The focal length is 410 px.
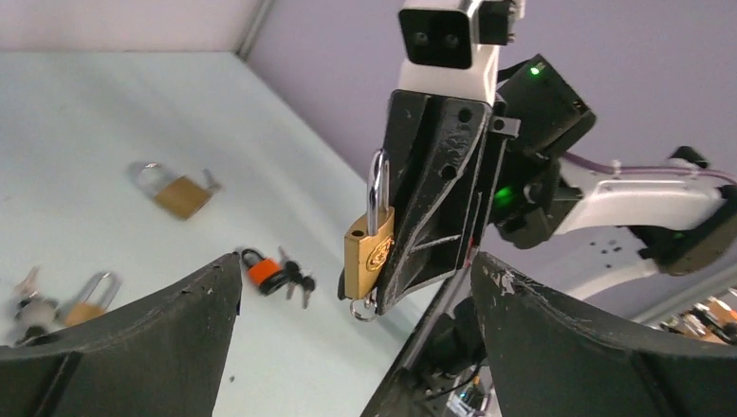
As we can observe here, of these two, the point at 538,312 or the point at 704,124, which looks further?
the point at 704,124

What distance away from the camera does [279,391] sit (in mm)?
469

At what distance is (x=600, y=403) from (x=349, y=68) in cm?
89.3

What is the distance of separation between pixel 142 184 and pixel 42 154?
0.116 metres

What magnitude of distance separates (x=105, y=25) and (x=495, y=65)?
2.315 ft

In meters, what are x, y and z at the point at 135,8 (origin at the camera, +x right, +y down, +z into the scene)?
(-0.402, -0.346, 0.689)

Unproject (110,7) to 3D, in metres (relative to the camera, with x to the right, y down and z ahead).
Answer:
(-0.423, -0.330, 0.653)

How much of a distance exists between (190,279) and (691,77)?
32.02 inches

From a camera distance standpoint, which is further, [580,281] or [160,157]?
[160,157]

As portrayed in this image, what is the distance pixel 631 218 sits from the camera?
0.394 meters

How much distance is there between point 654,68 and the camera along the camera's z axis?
669 mm

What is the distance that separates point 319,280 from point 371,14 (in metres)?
0.554

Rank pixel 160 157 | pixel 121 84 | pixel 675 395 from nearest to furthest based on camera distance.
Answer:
pixel 675 395 < pixel 160 157 < pixel 121 84

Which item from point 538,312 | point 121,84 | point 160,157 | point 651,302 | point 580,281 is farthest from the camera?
point 651,302

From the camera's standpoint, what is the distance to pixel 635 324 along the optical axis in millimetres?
81

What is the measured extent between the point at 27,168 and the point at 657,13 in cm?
91.4

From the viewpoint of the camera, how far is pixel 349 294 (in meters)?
0.181

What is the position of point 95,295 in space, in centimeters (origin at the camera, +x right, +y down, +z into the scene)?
(-28.7, 9.1, 41.9)

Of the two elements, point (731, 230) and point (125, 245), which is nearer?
point (731, 230)

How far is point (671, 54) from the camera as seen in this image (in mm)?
655

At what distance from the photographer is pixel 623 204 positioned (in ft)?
1.239

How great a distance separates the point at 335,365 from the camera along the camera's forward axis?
53.9 cm

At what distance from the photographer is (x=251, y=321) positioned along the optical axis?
50.8 cm
